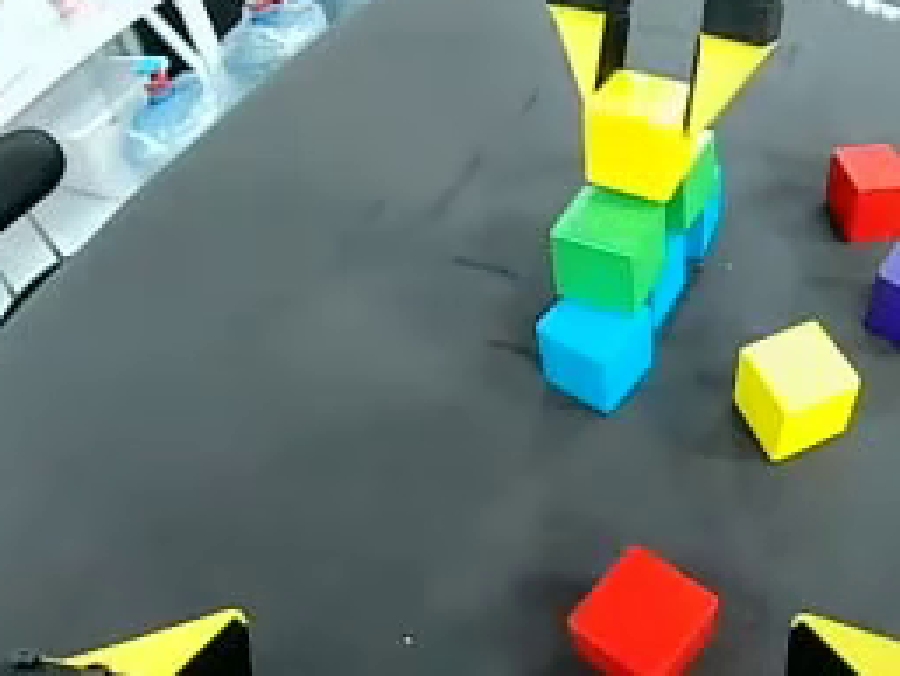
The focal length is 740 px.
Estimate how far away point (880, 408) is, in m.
0.25
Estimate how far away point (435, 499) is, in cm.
25.5
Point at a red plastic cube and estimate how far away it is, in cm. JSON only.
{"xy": [646, 618], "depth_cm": 18.7}
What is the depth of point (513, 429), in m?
0.27
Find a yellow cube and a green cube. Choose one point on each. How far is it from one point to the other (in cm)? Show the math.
Yellow cube: pixel (796, 376), depth ≈ 22.7 cm
Green cube: pixel (607, 236), depth ≈ 23.8 cm
Offset in the image plane ≈ 7.6 cm
Depth offset = 23.8 - 22.7 = 1.1 cm
Total distance = √(offset in the image plane² + depth offset²) = √(7.6² + 1.1²) = 7.7 cm
